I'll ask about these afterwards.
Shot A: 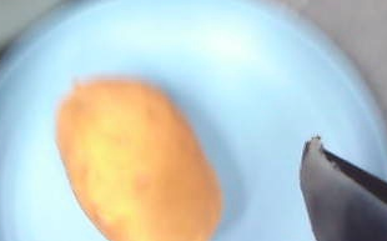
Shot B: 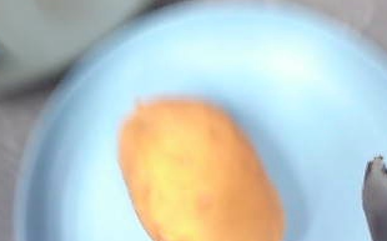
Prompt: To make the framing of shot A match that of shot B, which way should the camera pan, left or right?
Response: Left

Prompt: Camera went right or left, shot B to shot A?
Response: Right

